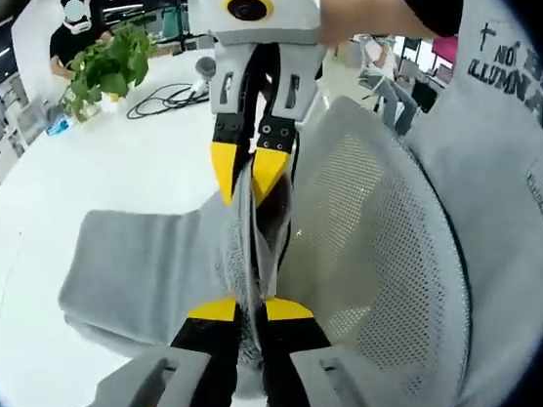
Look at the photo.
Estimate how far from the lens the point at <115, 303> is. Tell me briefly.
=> Approximately 7.5 inches.
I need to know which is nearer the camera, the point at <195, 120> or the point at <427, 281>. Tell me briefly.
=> The point at <427, 281> is the nearer one.
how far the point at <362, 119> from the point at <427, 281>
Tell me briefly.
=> Approximately 7.3 inches.
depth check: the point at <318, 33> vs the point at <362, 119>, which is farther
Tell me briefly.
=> I think the point at <362, 119>.
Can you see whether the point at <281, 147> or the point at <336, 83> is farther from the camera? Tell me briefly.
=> That's the point at <336, 83>.
